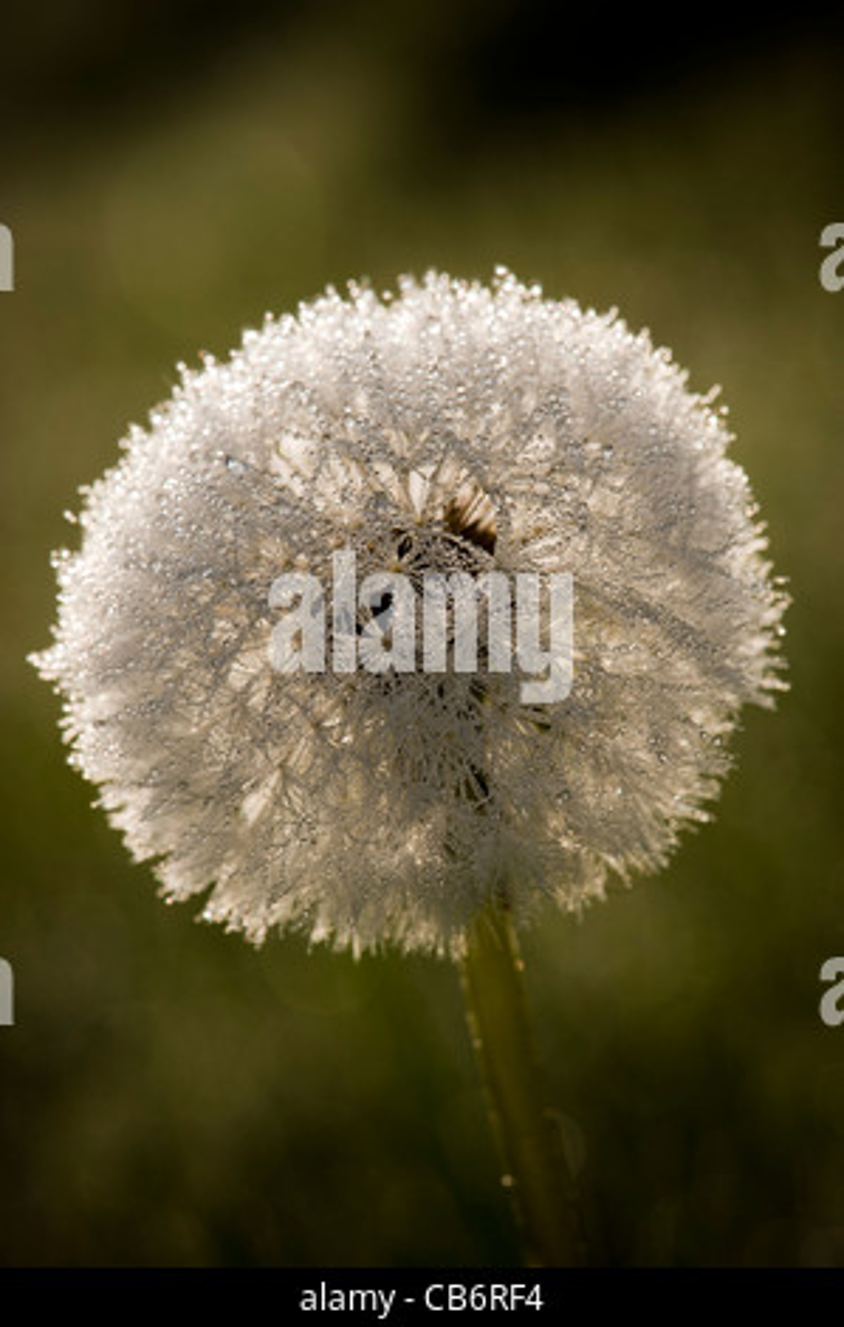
Question: Judging from the image, how far is the dandelion stem near (x=517, y=1094) from the dandelion seed near (x=416, y=498)? Answer in centimeters. No need to be exact.
Answer: 4

Question: Range to the dandelion seed? Answer in centimeters. No need to be exact.
Answer: 12

Question: is the dandelion stem near (x=517, y=1094) closer than 28 centimeters to the camera
Answer: Yes

